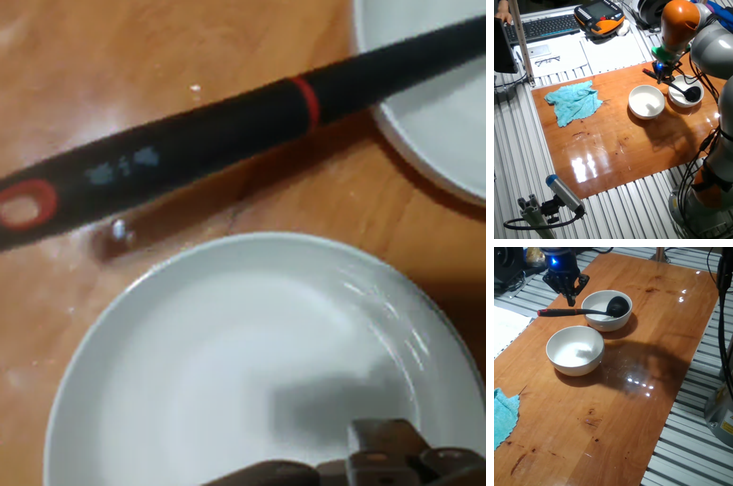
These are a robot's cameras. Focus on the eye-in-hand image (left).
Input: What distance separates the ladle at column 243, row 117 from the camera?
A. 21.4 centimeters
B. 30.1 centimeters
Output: B. 30.1 centimeters
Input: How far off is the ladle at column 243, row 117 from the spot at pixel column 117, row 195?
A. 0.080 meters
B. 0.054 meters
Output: B. 0.054 meters
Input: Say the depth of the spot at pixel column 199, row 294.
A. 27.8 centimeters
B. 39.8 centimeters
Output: B. 39.8 centimeters
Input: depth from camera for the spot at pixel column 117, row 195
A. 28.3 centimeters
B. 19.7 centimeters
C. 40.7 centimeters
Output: A. 28.3 centimeters
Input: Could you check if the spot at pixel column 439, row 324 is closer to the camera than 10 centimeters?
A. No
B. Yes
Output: A. No
